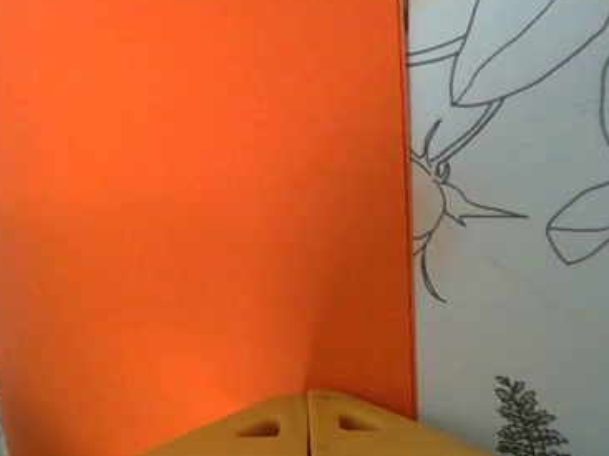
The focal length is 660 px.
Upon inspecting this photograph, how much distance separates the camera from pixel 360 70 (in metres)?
0.075

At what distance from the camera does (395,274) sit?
0.264 ft

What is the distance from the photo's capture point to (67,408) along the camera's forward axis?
13.1cm

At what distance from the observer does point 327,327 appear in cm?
8.8

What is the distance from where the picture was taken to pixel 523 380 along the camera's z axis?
2.95 inches

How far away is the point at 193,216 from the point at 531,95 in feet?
0.168

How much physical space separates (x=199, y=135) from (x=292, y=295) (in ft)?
0.084

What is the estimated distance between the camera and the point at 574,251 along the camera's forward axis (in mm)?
68

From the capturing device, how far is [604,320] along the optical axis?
0.068 meters

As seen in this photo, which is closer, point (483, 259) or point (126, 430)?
point (483, 259)

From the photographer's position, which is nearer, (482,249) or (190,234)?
(482,249)

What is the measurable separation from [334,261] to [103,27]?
0.161ft

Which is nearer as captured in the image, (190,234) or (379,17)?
(379,17)

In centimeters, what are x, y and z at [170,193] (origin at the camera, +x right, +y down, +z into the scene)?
(-2.0, -0.5, 9.7)

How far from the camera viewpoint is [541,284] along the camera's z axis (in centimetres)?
7.1

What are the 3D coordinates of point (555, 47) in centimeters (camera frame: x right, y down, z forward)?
(2.5, -1.8, 6.3)

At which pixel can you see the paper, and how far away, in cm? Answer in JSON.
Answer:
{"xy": [160, 90], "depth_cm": 9.3}

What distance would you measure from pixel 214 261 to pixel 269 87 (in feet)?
0.092
